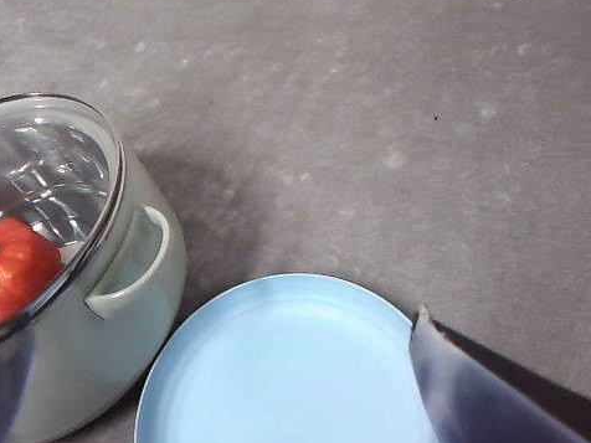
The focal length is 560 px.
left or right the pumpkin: Left
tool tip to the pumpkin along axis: 23 centimeters
